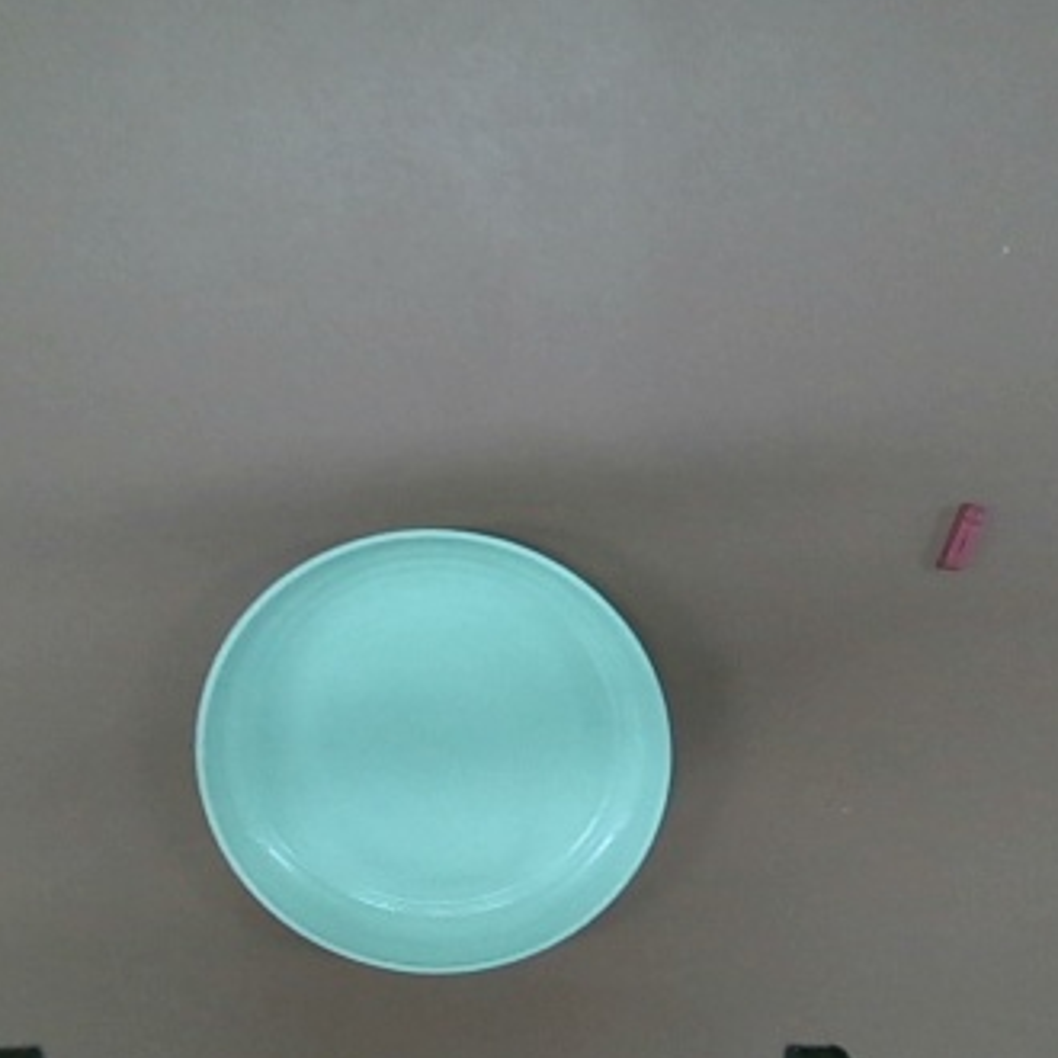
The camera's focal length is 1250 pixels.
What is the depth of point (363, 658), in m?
0.53
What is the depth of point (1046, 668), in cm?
53.5
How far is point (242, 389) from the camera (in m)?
0.50
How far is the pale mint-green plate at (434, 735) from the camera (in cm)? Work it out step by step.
Physical span ≈ 19.6 cm
Opposite edges: (197, 751), (668, 751)
Span in the image = 668 - 197 = 471 px
Distance = focal length × physical span / span in the image = 1250 × 19.6 / 471 = 52.0 cm
